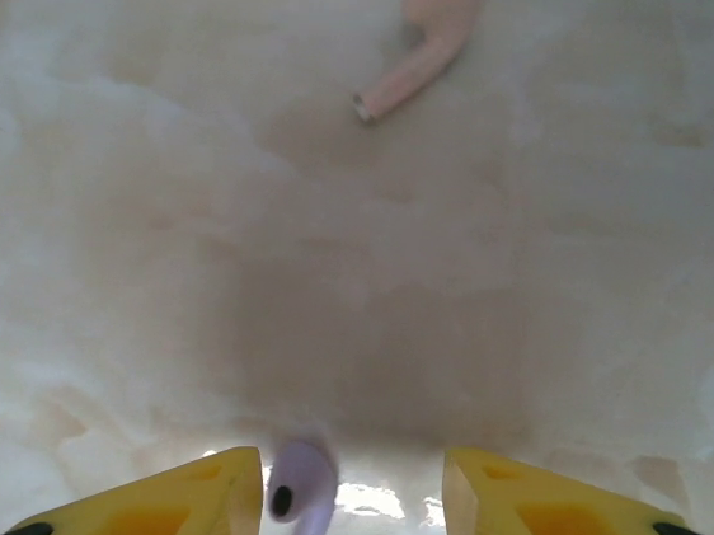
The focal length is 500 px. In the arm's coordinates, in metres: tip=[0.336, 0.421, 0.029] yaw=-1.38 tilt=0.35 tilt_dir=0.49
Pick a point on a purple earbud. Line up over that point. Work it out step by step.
Purple earbud: at (301, 500)
Spot straight below the gripper: (360, 434)
Error right in the picture ≈ -0.011 m
Error up in the picture ≈ -0.009 m
Picture right, in the arm's axes = (cos(yaw), sin(yaw)) = (cos(-1.38), sin(-1.38)) = (0.190, -0.982)
Picture up, in the arm's axes = (-sin(yaw), cos(yaw)) = (0.982, 0.190)
Move = error right × picture right + error up × picture up = -0.011 × (0.190, -0.982) + (-0.009) × (0.982, 0.190) = (-0.011, 0.009) m
New position = tip + move = (0.336, 0.421) + (-0.011, 0.009) = (0.325, 0.430) m
Distance to move = √((-0.011)² + 0.009²) = 0.014 m
Lined up already (within 0.02 m)? 0.014 < 0.02, so yes
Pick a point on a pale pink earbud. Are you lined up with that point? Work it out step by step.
Pale pink earbud: at (440, 38)
Spot straight below the gripper: (360, 434)
Error right in the picture ≈ 0.015 m
Error up in the picture ≈ 0.080 m
Picture right, in the arm's axes = (cos(yaw), sin(yaw)) = (cos(-1.38), sin(-1.38)) = (0.190, -0.982)
Picture up, in the arm's axes = (-sin(yaw), cos(yaw)) = (0.982, 0.190)
Move = error right × picture right + error up × picture up = 0.015 × (0.190, -0.982) + 0.080 × (0.982, 0.190) = (0.081, 0.000) m
New position = tip + move = (0.336, 0.421) + (0.081, 0.000) = (0.417, 0.421) m
Distance to move = √(0.081² + 0.000²) = 0.081 m
Lined up (within 0.02 m)? 0.081 ≥ 0.02, so no
